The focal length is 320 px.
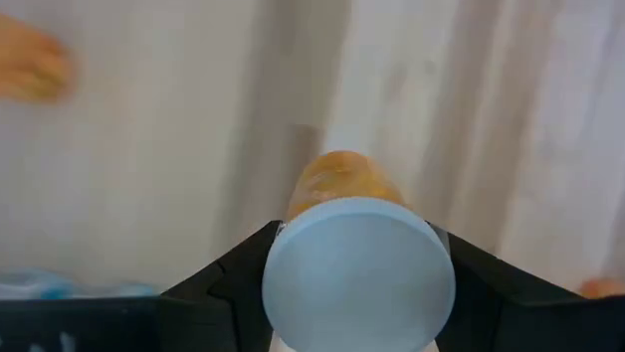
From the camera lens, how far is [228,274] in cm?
6.8

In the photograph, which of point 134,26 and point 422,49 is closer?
point 422,49

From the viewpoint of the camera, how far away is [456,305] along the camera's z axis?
0.240 ft

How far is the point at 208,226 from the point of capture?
1.026 ft

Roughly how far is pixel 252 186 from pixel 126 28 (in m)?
0.203

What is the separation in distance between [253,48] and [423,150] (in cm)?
18.4

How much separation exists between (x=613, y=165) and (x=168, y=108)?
1.315 feet

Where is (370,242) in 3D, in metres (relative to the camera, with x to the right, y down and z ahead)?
(0.013, 0.014, 0.070)

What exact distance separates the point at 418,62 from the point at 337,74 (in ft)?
0.236

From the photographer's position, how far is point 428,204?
0.286 m

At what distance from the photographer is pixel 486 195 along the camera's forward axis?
0.917ft

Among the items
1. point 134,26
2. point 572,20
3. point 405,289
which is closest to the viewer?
point 405,289

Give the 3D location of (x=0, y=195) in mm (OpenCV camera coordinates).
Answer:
(-333, 21, 342)

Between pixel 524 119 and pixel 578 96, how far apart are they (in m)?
0.046

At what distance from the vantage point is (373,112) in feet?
0.954

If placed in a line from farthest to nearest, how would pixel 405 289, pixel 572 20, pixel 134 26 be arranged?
pixel 134 26 > pixel 572 20 > pixel 405 289

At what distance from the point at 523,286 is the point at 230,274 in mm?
58

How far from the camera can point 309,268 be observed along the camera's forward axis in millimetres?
71

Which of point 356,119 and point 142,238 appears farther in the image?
point 142,238

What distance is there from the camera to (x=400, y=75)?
0.287 meters

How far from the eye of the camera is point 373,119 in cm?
29.1

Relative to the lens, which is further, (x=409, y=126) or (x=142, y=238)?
(x=142, y=238)

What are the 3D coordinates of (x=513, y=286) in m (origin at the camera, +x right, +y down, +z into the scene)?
(0.038, 0.021, 0.061)
